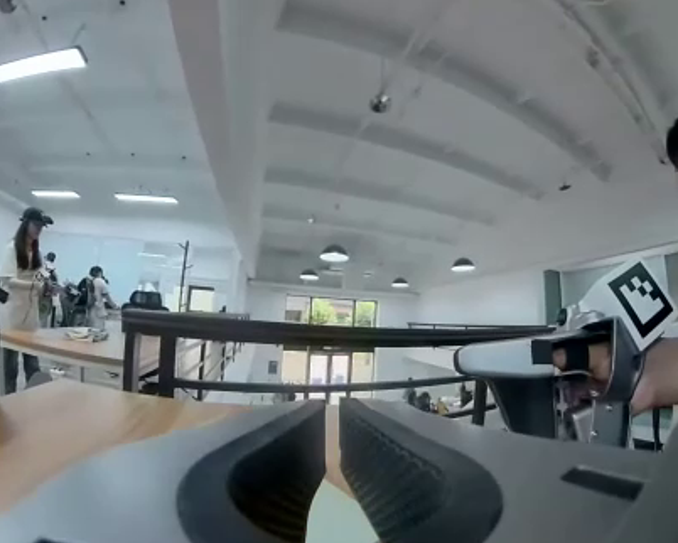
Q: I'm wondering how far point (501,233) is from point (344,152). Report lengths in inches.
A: 176.6 in.
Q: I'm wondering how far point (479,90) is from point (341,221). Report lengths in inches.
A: 160.4 in.
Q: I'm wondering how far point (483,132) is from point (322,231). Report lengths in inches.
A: 169.2 in.
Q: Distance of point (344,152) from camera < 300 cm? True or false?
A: False.
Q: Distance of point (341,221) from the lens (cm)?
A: 600.8 cm.
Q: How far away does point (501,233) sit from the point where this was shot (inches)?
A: 227.2 in.
